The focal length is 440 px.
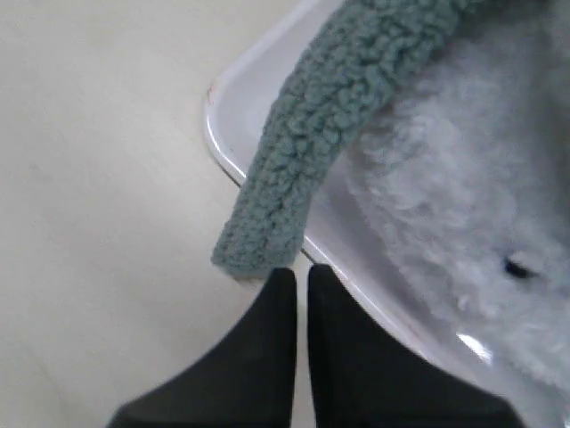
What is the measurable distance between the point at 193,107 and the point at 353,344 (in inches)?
6.41

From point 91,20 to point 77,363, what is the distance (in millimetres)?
163

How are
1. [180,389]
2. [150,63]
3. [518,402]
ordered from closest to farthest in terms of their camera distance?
[180,389] < [518,402] < [150,63]

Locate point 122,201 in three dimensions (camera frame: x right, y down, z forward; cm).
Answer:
(-7.4, 0.2, 20.3)

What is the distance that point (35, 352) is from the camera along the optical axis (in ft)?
0.622

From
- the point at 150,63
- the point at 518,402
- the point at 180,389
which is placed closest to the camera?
the point at 180,389

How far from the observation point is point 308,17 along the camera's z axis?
22.2 cm

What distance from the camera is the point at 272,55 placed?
0.218 metres

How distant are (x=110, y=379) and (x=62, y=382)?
0.066 ft

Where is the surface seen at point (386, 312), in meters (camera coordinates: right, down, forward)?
(0.044, 0.050, 0.190)

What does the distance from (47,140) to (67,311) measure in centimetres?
8.0

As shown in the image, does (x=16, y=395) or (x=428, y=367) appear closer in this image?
(x=428, y=367)

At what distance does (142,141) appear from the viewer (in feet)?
0.685

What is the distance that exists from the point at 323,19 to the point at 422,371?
0.194 m

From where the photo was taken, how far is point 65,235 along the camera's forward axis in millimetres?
200

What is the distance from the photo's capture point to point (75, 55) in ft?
0.716

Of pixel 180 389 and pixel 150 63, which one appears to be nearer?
pixel 180 389

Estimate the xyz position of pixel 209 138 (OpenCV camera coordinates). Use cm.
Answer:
(-3.5, -2.7, 20.9)

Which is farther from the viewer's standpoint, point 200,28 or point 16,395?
point 200,28

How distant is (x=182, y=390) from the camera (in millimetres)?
61

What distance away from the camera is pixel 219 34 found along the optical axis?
22.1 cm

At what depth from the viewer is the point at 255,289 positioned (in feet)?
0.639
